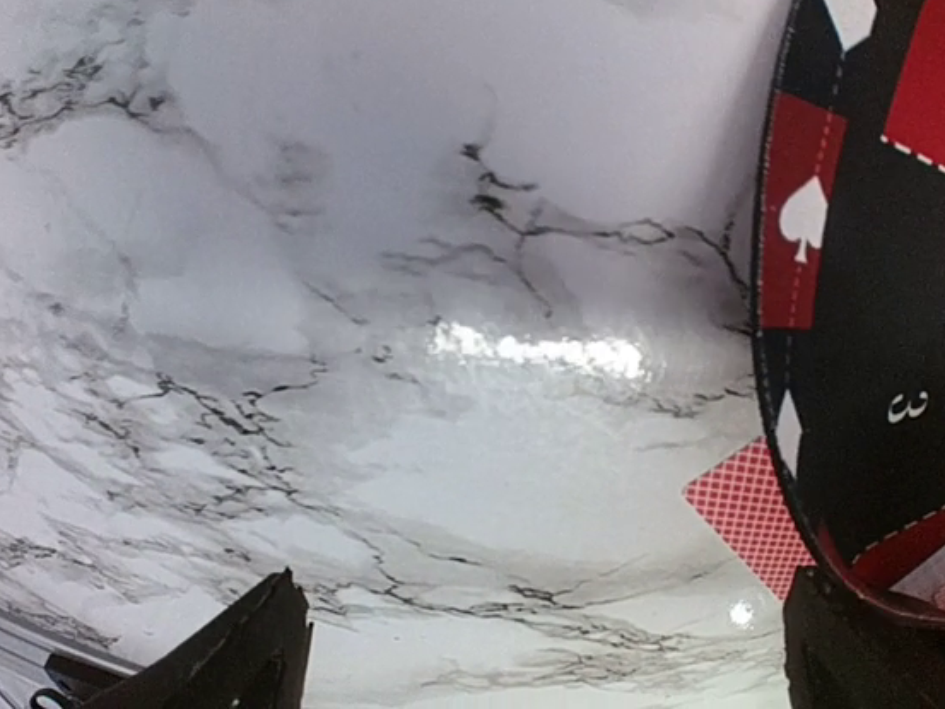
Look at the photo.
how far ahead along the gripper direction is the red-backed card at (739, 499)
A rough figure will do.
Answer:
About 5 centimeters.
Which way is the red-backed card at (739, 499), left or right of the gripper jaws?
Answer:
Right, judging by the image.
